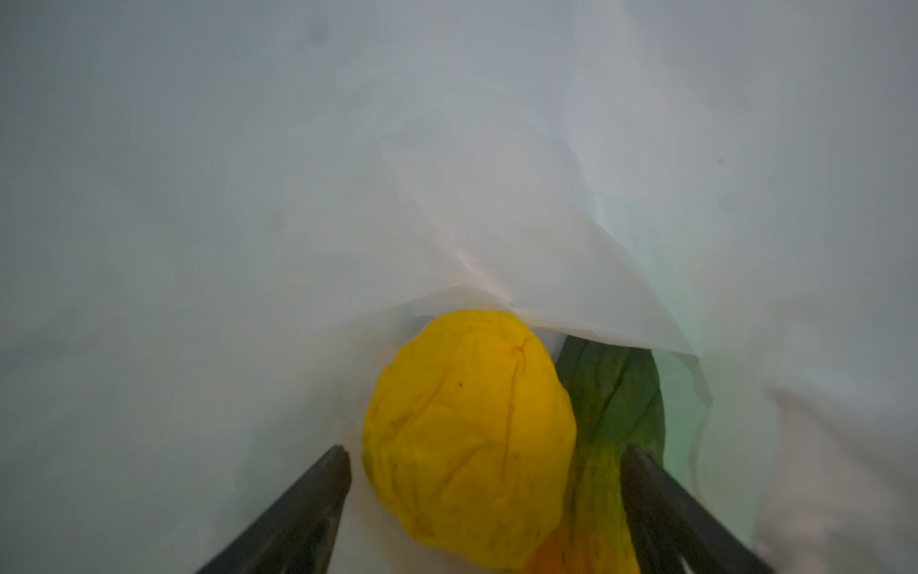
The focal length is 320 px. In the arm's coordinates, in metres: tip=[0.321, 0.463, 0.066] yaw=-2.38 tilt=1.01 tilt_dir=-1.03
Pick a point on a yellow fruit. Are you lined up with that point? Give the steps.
Yellow fruit: pixel (466, 422)
Spot straight below the gripper: (480, 461)
Error right in the picture: about -0.004 m
Error up in the picture: about 0.010 m
Picture right, in the arm's axes = (cos(yaw), sin(yaw)) = (cos(-2.38), sin(-2.38)) = (-0.724, -0.690)
Picture up, in the arm's axes = (-sin(yaw), cos(yaw)) = (0.690, -0.724)
Move = error right * picture right + error up * picture up = -0.004 * (-0.724, -0.690) + 0.010 * (0.690, -0.724) = (0.010, -0.004) m
New position = tip + move = (0.321, 0.463) + (0.010, -0.004) = (0.331, 0.459) m
Length of the move = sqrt(0.010^2 + (-0.004)^2) = 0.011 m
Lined up (within 0.02 m)? 0.011 < 0.02, so yes
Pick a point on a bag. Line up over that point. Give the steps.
Bag: pixel (348, 173)
Spot straight below the gripper: (480, 461)
Error right in the picture: about -0.061 m
Error up in the picture: about 0.132 m
Picture right, in the arm's axes = (cos(yaw), sin(yaw)) = (cos(-2.38), sin(-2.38)) = (-0.724, -0.690)
Picture up, in the arm's axes = (-sin(yaw), cos(yaw)) = (0.690, -0.724)
Move = error right * picture right + error up * picture up = -0.061 * (-0.724, -0.690) + 0.132 * (0.690, -0.724) = (0.135, -0.053) m
New position = tip + move = (0.321, 0.463) + (0.135, -0.053) = (0.456, 0.410) m
Length of the move = sqrt(0.135^2 + (-0.053)^2) = 0.145 m
Lined up to begin with (within 0.02 m)? 0.145 >= 0.02, so no
